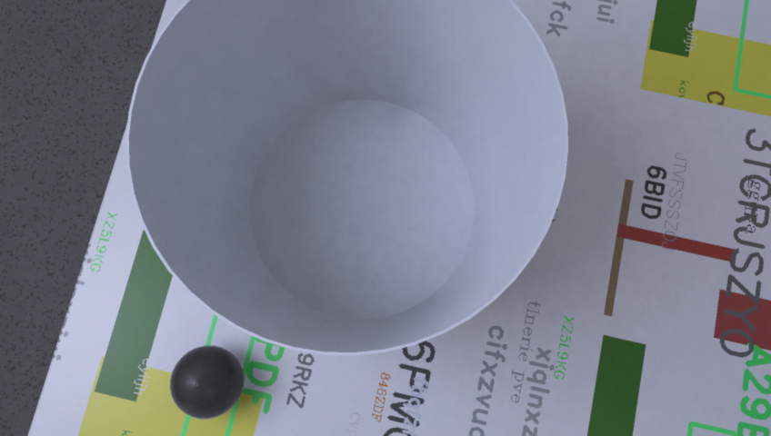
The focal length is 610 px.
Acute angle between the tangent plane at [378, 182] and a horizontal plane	0 degrees
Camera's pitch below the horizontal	80 degrees
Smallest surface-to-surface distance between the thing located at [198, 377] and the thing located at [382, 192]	0.039m
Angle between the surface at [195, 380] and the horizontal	8 degrees
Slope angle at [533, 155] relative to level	88 degrees
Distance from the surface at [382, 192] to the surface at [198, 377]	0.150m
